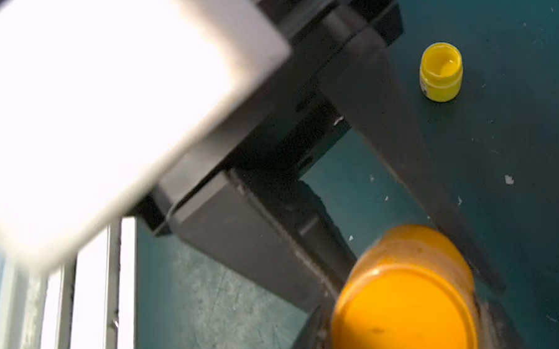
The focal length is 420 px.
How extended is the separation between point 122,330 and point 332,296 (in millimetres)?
235

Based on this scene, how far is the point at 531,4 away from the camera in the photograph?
0.314 meters

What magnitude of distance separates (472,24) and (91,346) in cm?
35.1

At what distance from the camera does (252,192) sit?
0.418ft

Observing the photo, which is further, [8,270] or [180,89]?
[8,270]

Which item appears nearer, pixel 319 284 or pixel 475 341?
pixel 475 341

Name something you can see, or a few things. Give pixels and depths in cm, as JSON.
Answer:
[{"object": "small yellow jar", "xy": [440, 71], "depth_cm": 29.0}, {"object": "orange lid", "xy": [408, 330], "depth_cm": 8.7}]

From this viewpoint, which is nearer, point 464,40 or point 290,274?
point 290,274

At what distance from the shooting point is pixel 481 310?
0.289 feet

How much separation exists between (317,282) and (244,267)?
0.81 inches

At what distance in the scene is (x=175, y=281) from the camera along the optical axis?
12.90 inches

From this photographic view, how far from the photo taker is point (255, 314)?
0.302 meters

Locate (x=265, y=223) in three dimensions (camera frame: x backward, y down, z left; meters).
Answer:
(-0.126, 0.012, 0.003)

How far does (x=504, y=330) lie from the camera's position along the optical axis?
0.081 metres

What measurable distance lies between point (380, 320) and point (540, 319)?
0.702 feet

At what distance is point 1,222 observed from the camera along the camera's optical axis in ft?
0.195

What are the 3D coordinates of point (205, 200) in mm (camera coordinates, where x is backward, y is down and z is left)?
(-128, 5, 18)

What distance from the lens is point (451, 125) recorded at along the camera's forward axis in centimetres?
30.0
